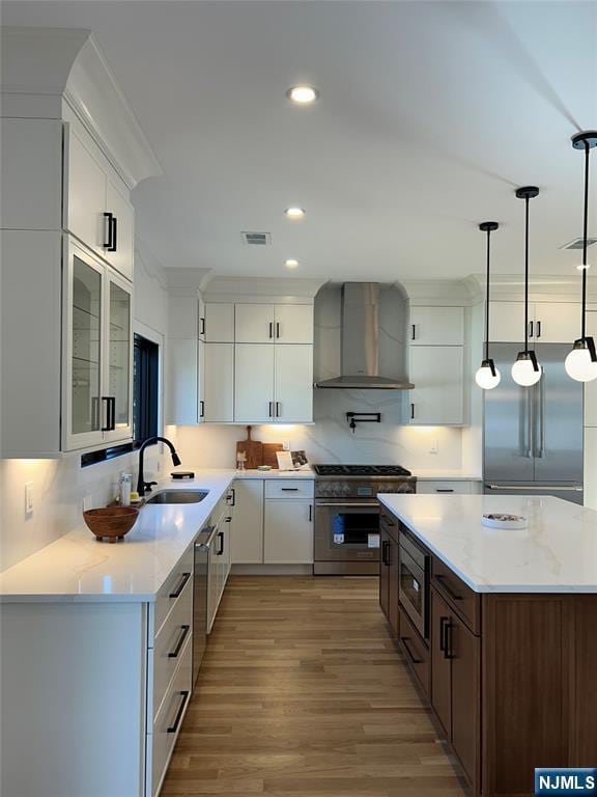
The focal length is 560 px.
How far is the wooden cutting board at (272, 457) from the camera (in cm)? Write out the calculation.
Opposite edges: (273, 442), (273, 468)
True size ≈ 25.0 cm
Size in the image = 468 - 442 = 26 px
Distance = focal length × true size / size in the image = 560 × 25.0 / 26 = 538.5 cm
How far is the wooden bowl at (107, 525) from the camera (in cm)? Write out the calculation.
Opposite edges: (82, 514), (139, 514)
True size ≈ 24.2 cm
Size in the image = 139 - 82 = 57 px
Distance = focal length × true size / size in the image = 560 × 24.2 / 57 = 237.8 cm
